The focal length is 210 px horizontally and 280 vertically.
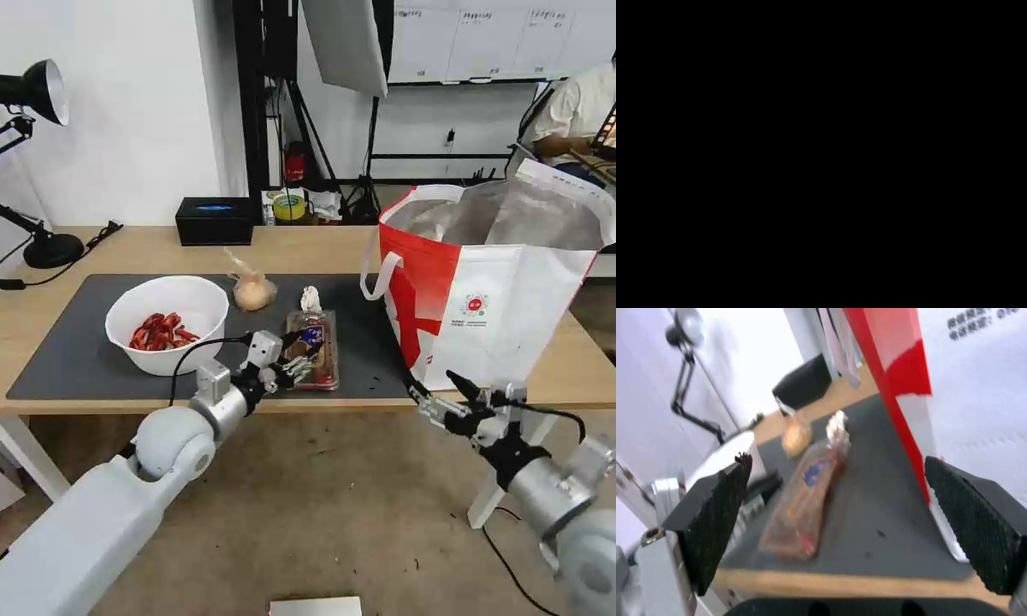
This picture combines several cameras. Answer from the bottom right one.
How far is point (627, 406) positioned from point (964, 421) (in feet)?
4.84

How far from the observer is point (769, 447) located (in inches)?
27.72

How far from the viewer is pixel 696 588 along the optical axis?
0.240 ft

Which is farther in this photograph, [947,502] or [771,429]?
[771,429]

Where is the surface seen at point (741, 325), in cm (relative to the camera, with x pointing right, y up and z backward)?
(-35.5, 45.9, -90.9)

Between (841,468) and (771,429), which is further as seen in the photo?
(771,429)

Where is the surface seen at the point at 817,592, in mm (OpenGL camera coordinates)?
(-5, -129, -278)

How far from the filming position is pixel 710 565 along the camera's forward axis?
0.257 ft

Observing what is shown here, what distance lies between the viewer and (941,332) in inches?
5.29

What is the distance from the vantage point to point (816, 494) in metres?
0.34

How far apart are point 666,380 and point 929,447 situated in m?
1.43

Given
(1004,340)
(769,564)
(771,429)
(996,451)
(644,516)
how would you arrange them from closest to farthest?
(1004,340), (996,451), (769,564), (771,429), (644,516)

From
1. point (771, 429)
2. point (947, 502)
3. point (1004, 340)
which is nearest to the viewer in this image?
point (947, 502)

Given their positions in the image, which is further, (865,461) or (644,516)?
(644,516)

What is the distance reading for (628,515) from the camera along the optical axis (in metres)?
0.92

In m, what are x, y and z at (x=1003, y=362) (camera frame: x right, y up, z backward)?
(0.115, 0.048, -0.130)

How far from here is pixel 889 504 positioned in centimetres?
29.7

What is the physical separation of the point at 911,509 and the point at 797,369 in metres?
0.71

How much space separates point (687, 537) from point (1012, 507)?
4.53 inches

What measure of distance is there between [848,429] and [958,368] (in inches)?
14.06

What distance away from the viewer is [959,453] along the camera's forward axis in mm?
166

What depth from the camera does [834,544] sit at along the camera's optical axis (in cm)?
30.2

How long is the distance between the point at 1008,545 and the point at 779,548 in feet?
0.94
